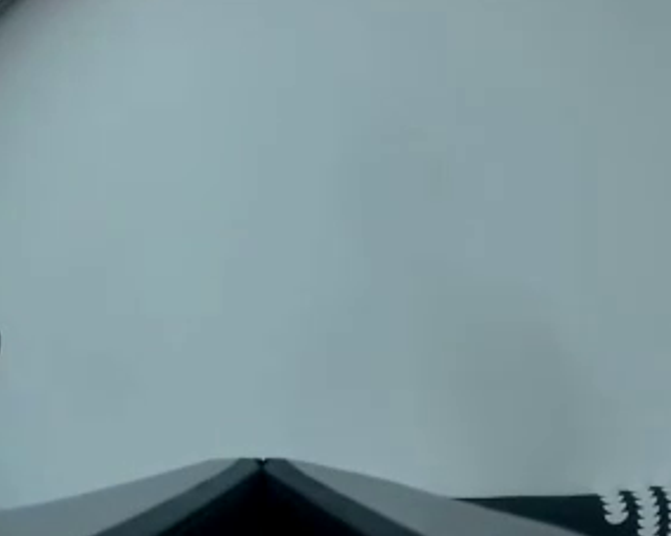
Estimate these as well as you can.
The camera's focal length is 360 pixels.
From the camera, how far is the spot at pixel (348, 213)?
a. 69.5 centimetres
b. 29.3 centimetres
c. 45.1 centimetres
Answer:
a
Estimate the true distance between the spot at pixel (563, 336) and the spot at pixel (487, 86).
a. 47.8 centimetres
b. 113.6 centimetres
c. 73.7 centimetres
d. 31.0 centimetres
Answer:
a
Checking: how far is the spot at pixel (350, 374) from my camera right now?
a. 180.0 centimetres
b. 66.4 centimetres
c. 109.3 centimetres
Answer:
b
